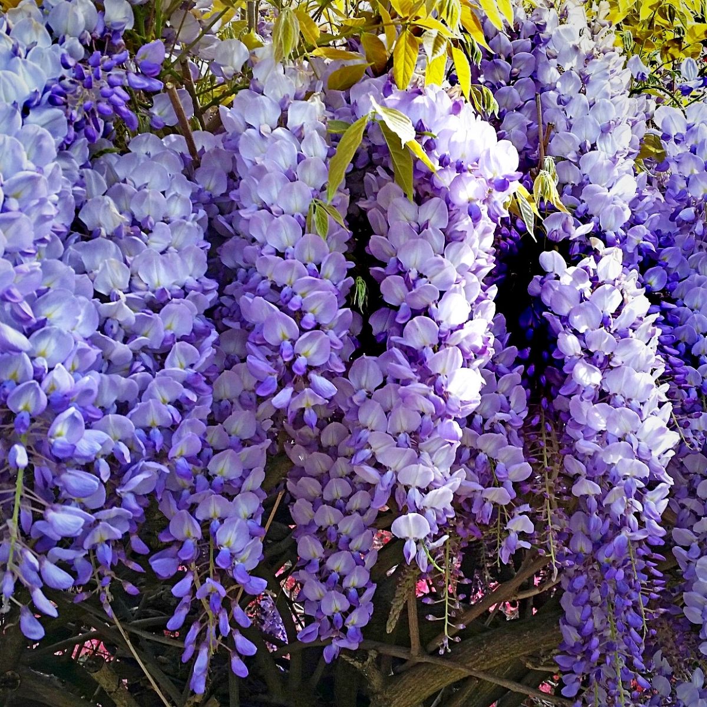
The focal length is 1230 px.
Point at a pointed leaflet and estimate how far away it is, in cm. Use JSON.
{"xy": [345, 155], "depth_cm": 63.7}
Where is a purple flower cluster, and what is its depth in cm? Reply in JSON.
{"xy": [435, 331], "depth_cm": 64.0}
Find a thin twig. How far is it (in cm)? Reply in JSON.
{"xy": [494, 597], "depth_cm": 86.3}
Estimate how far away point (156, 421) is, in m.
0.616
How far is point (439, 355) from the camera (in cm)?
63.5
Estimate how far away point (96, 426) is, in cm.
59.8
